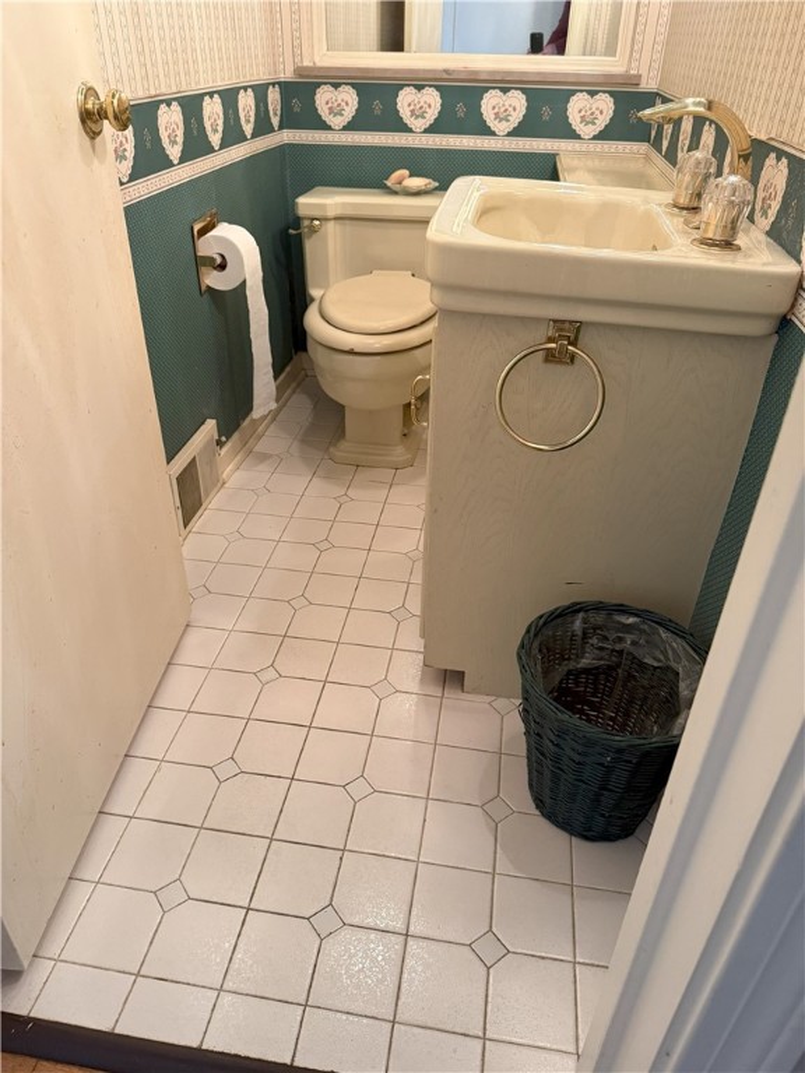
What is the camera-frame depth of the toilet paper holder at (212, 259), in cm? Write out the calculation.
Edges: (195, 219), (206, 290)
Physical span across the line of sight ~ 17.9 cm
Span in the image = sqrt((206 - 195)**2 + (290 - 219)**2) = 72 px
Focal length ~ 740 px
Distance from the camera = focal length * physical span / span in the image = 740 * 17.9 / 72 = 184.0 cm
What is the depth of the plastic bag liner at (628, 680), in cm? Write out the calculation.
Edges: (537, 668), (702, 668)
Physical span across the line of sight ~ 28.1 cm
Span in the image = 702 - 537 = 165 px
Distance from the camera = focal length * physical span / span in the image = 740 * 28.1 / 165 = 126.0 cm
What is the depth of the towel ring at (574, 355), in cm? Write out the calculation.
Edges: (549, 340), (549, 453)
Physical span across the line of sight ~ 16.5 cm
Span in the image = 453 - 340 = 113 px
Distance from the camera = focal length * physical span / span in the image = 740 * 16.5 / 113 = 108.1 cm
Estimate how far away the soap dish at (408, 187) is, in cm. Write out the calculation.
Edges: (385, 186), (439, 186)
Physical span across the line of sight ~ 16.9 cm
Span in the image = 439 - 385 = 54 px
Distance from the camera = focal length * physical span / span in the image = 740 * 16.9 / 54 = 231.6 cm
